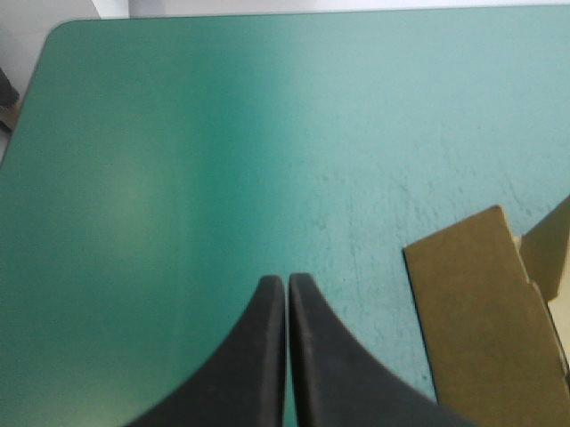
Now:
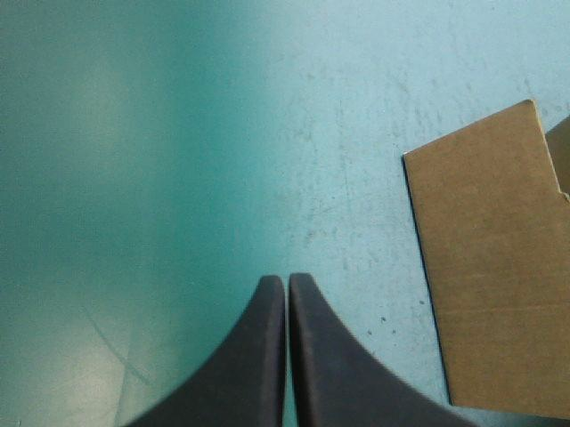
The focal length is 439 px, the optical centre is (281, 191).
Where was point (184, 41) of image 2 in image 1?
[223, 147]
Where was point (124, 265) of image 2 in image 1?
[160, 334]
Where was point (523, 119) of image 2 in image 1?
[494, 221]
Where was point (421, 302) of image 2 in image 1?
[424, 378]
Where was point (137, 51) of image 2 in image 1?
[185, 154]
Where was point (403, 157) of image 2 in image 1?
[403, 248]
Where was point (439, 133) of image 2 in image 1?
[436, 227]
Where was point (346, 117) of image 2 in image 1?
[355, 212]
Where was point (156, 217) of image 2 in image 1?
[190, 292]
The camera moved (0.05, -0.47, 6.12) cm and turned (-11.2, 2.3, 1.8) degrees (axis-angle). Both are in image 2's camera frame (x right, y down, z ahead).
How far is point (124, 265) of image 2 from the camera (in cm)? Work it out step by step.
In image 1: (160, 334)
Lens distortion: small
Corrected for the turn = (160, 334) rotated by (11.2, -2.3, -1.8) degrees = (150, 249)
Disparity in x = 150 - 124 = 26 px
Pixels from centre = 150 - 281 = -131 px
Depth = (focal length × move right - pixels from centre × move ahead) / disparity = (439 × 0.05 - (-131) × 6.12) / 26 = (21.95 - (-801.72)) / 26 = 823.67 / 26 = 31.7 cm
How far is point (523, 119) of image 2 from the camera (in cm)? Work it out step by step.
In image 1: (494, 221)
Lens distortion: small
Corrected for the turn = (494, 221) rotated by (11.2, -2.3, -1.8) degrees = (474, 129)
Disparity in x = 474 - 523 = -49 px
Pixels from centre = 474 - 281 = 193 px
Depth = (focal length × move right - pixels from centre × move ahead) / disparity = (439 × 0.05 - 193 × 6.12) / (-49) = (21.95 - 1181.16) / (-49) = -1159.21 / (-49) = 23.7 cm
